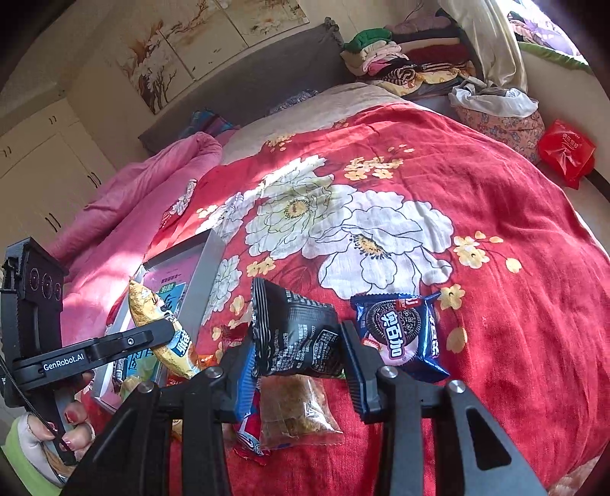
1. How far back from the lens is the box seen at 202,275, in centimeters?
29.5 cm.
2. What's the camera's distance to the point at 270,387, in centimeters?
14.5 cm.
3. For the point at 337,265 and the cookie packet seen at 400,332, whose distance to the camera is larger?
The point at 337,265.
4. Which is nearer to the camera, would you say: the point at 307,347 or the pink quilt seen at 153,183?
The point at 307,347.
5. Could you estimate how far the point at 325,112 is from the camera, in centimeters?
76.7 cm.
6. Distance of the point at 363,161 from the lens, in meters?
0.335 m.
